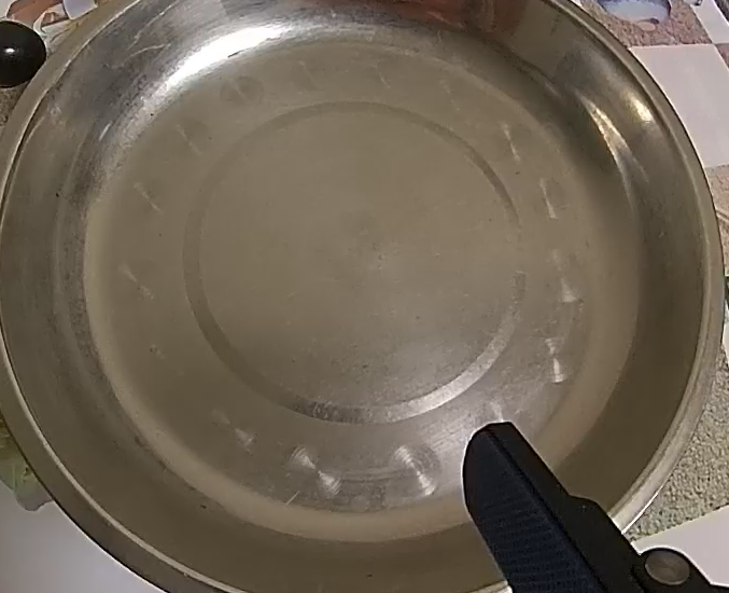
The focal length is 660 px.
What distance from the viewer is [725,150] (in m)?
0.249

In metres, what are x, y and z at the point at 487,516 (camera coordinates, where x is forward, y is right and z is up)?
(0.107, 0.022, -0.037)

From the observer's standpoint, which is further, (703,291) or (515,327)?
(515,327)

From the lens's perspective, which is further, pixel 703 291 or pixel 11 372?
pixel 703 291

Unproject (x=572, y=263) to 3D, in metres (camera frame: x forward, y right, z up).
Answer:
(0.223, 0.073, 0.010)

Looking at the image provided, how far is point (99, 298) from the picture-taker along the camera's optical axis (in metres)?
0.200

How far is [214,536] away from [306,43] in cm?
17.9

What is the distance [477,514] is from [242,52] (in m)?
0.192

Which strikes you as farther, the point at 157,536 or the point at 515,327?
the point at 515,327

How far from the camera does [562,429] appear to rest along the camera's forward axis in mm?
203

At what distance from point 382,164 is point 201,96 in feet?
0.233

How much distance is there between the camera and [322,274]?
21.4 cm

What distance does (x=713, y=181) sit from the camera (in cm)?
24.3

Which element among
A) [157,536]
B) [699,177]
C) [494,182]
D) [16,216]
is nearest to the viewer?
[157,536]

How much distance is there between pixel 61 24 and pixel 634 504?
0.899 ft

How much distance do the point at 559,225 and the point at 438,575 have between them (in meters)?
0.124

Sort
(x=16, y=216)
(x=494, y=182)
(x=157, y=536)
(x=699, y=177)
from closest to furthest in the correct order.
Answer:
(x=157, y=536)
(x=16, y=216)
(x=699, y=177)
(x=494, y=182)

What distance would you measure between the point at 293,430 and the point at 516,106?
14.4 cm

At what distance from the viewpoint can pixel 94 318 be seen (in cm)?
19.7

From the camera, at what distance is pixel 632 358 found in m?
0.206

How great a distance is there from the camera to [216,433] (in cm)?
19.3

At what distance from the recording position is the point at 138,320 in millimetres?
201

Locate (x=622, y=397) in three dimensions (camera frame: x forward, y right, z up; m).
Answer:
(0.200, 0.084, -0.033)
